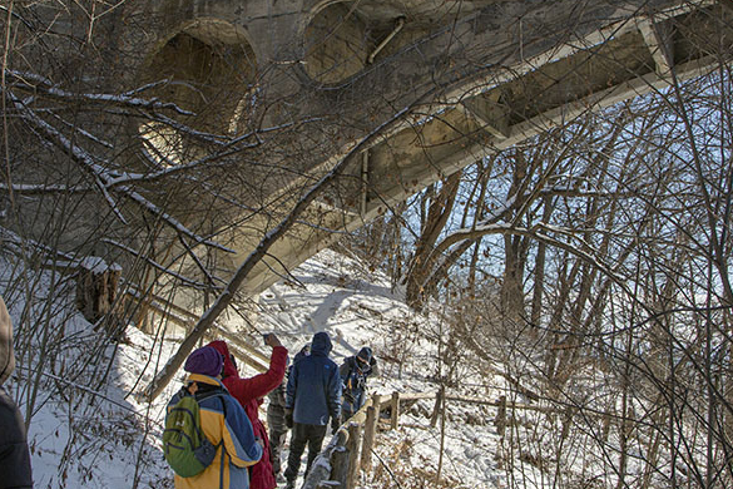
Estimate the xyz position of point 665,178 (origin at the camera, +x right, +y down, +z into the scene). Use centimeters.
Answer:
(133, -29, 371)

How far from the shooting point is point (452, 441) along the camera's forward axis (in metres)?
14.5

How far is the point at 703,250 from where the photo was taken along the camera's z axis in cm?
319

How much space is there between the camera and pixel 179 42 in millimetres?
11958

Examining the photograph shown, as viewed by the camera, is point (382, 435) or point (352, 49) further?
point (382, 435)

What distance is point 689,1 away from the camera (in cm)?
297

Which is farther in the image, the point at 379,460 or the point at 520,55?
the point at 379,460

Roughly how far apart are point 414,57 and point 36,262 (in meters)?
4.01

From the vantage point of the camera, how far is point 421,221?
24939 mm

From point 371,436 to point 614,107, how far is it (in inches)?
218

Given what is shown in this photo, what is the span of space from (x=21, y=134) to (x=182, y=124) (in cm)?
142

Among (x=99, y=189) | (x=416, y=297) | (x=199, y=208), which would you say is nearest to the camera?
(x=99, y=189)

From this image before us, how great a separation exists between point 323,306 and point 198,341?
1138 cm

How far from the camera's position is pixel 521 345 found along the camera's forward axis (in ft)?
41.5

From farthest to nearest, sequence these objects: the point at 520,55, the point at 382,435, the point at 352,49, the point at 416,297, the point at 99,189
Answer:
the point at 416,297
the point at 382,435
the point at 352,49
the point at 99,189
the point at 520,55

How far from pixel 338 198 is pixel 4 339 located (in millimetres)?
7039

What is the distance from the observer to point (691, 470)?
10.3 feet

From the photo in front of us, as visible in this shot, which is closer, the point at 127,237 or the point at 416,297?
the point at 127,237

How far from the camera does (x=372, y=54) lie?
10.3m

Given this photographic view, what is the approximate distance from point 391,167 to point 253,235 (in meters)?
2.10

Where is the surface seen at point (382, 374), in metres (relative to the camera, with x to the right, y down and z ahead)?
(0.33, 2.64, 17.21)

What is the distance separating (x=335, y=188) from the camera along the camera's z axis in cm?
732

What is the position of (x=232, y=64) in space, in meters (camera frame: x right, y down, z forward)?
(-1.47, -1.98, 9.12)
